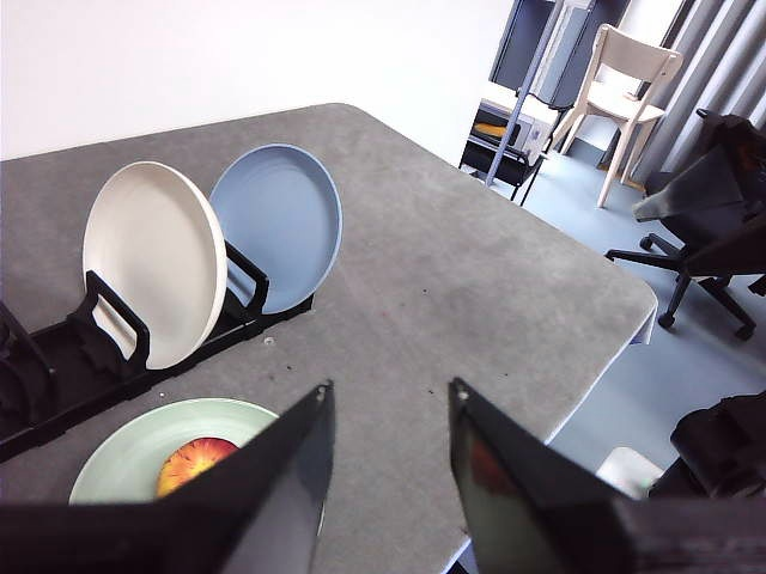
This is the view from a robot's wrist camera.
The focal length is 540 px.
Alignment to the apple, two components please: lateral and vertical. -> Left: 6.0 inches, then down: 7.9 inches
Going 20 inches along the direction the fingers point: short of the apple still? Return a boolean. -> False
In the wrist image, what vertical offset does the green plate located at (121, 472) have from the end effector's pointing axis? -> Down: 9.4 inches
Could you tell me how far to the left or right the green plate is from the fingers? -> Left: 9.0 inches
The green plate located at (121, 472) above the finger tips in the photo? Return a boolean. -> False
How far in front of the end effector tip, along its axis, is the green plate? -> 10.4 inches
